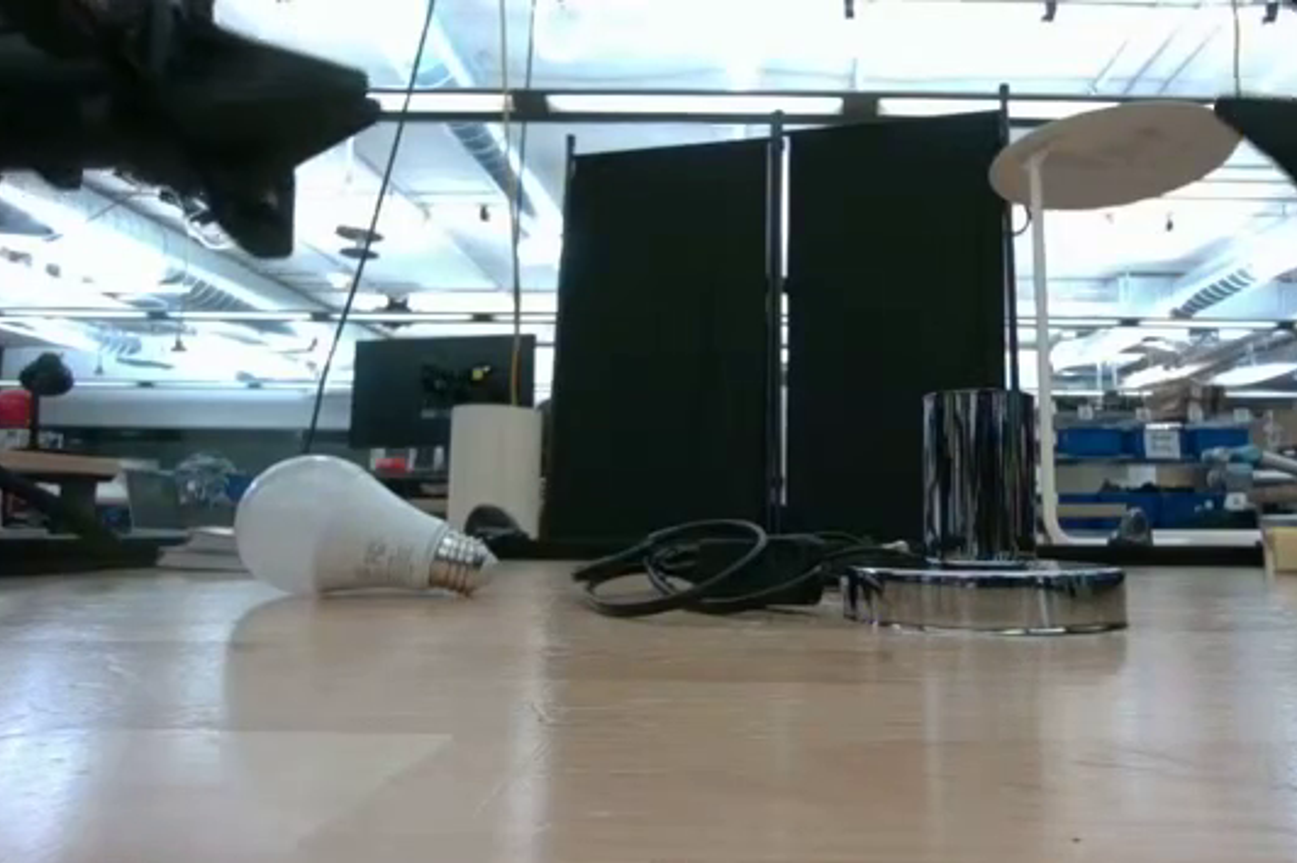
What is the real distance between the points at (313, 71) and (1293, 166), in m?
0.486
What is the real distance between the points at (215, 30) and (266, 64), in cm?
2.3
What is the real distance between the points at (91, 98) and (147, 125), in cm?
3.2
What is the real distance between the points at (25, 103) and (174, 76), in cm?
6.5
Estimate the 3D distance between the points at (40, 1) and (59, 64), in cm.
3.3
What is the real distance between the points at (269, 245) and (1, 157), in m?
0.107
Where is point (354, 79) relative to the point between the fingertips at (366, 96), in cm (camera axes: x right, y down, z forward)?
0.1, -0.2, -1.2
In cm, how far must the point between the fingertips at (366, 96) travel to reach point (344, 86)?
1.5
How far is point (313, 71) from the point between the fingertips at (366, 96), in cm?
2.4
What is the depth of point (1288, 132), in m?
0.421
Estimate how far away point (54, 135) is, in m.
0.339
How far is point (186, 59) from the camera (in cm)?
33.7
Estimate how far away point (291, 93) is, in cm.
34.7
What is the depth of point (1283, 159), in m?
0.422
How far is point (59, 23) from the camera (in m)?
0.280
